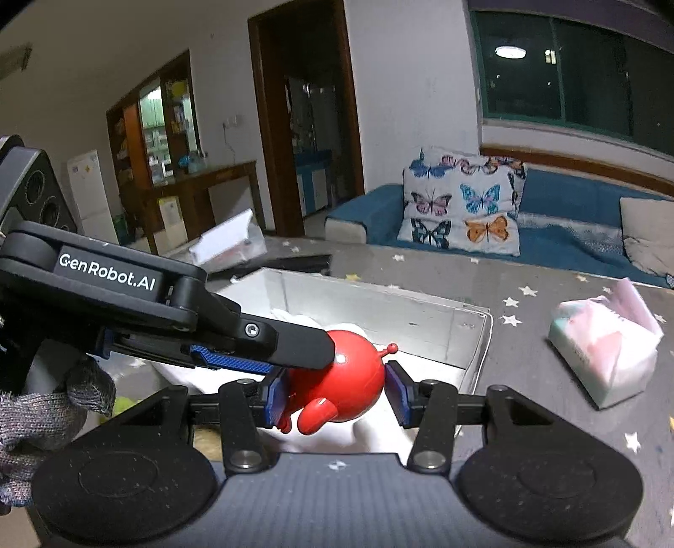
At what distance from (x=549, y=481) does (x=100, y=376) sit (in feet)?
0.530

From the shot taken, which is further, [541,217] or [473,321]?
[541,217]

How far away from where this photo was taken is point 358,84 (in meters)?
1.746

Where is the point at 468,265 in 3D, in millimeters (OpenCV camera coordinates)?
(226, -45, 503)

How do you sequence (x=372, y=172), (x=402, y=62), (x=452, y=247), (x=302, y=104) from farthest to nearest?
1. (x=302, y=104)
2. (x=372, y=172)
3. (x=402, y=62)
4. (x=452, y=247)

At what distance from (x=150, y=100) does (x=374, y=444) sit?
4798mm

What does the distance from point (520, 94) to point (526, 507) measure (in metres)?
2.711

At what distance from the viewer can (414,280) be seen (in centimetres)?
47.7

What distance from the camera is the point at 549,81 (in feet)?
5.155

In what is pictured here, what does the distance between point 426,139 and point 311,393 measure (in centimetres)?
198.3

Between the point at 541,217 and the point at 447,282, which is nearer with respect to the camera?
the point at 447,282

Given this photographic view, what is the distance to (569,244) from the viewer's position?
131.5 centimetres

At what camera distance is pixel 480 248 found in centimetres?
134.0

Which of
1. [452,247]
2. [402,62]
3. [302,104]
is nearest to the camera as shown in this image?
[452,247]

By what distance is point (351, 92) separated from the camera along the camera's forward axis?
1.792 metres

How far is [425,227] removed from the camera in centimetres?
148.1

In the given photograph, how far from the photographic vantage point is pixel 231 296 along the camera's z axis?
366mm

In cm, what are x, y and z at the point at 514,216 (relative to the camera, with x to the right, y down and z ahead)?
(89.0, -37.4, 135.2)

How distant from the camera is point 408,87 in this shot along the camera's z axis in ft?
5.323

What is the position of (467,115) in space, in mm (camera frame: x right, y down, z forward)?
(793, -1065, 1559)

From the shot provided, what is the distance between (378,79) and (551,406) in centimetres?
207.0

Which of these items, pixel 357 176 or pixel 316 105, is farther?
pixel 316 105

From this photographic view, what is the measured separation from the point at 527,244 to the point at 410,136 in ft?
3.244
